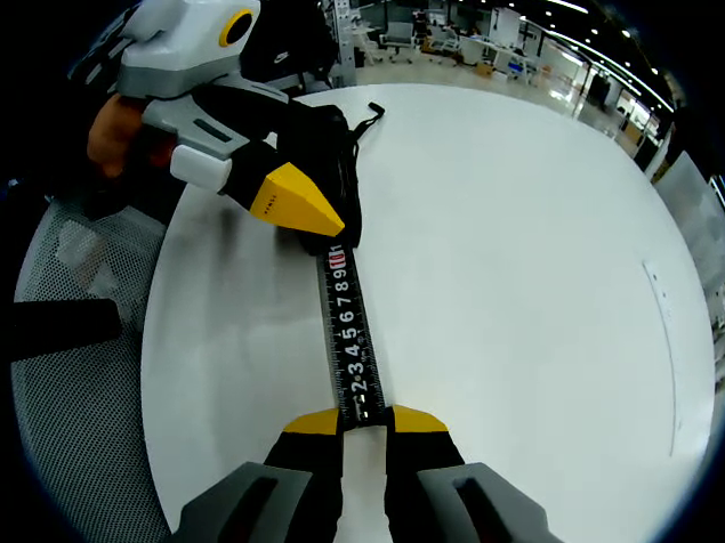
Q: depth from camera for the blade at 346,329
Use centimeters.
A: 12.1 cm
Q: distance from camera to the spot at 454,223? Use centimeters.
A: 17.8 cm
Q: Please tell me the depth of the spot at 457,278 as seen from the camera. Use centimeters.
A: 15.5 cm
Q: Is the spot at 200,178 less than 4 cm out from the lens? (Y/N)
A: N
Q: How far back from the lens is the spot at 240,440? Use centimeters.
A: 11.4 cm
